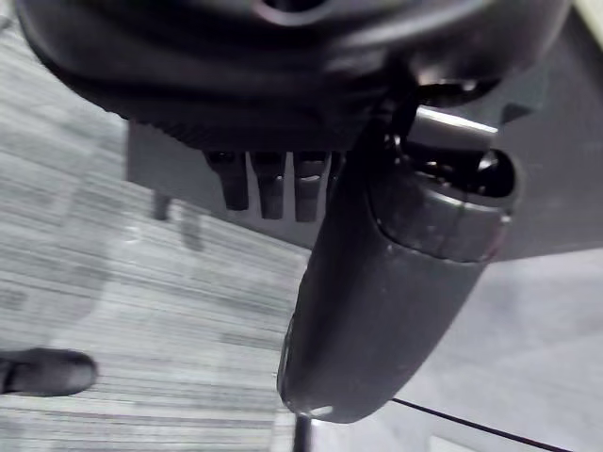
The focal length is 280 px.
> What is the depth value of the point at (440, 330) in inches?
I'd estimate 2.5in.
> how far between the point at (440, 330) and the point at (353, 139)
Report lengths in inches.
Roughly 1.9in.
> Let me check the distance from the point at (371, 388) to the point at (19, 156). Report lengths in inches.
The distance is about 29.9in.
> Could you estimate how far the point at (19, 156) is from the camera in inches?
20.9in, roughly.
